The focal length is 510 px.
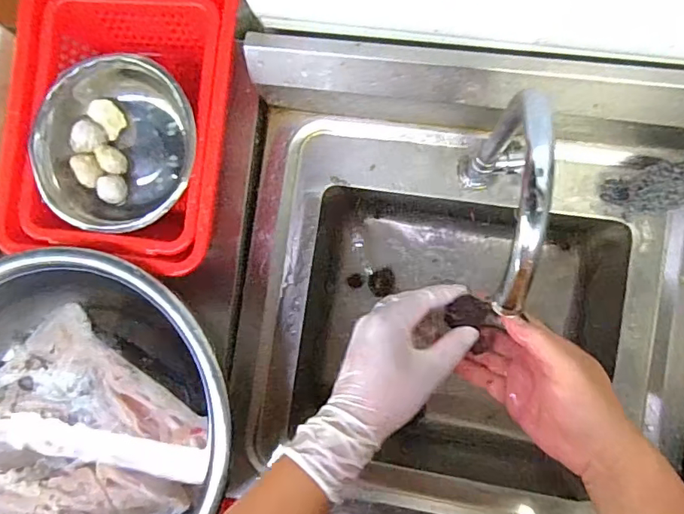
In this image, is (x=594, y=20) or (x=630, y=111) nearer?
(x=630, y=111)

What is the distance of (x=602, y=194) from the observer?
562 millimetres

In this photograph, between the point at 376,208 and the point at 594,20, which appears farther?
the point at 376,208

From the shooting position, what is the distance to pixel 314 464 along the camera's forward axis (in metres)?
0.375

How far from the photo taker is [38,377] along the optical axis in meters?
0.548

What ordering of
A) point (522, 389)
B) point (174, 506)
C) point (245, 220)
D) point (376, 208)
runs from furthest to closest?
point (376, 208) → point (245, 220) → point (174, 506) → point (522, 389)

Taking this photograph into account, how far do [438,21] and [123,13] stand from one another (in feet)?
1.118

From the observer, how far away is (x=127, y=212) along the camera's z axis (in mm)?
566

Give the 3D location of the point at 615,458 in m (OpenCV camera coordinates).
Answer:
(0.210, 0.154, 0.387)

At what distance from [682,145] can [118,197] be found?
60.1 cm

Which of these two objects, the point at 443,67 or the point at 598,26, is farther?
the point at 598,26

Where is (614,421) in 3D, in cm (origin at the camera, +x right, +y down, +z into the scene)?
(21.2, 12.8, 39.4)

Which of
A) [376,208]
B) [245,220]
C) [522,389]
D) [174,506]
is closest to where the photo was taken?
[522,389]

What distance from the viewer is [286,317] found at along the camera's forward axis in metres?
0.598

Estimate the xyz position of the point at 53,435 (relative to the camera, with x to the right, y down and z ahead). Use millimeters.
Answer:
(-307, 189, 540)

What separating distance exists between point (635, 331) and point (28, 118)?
0.693 m

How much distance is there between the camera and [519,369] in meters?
0.463

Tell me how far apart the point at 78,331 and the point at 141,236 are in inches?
4.44

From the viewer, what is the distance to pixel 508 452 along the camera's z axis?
2.224 ft

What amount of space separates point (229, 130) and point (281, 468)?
378mm

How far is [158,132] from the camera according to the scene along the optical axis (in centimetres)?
56.0

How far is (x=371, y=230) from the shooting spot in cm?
74.1

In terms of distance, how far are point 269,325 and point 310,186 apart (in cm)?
17.3
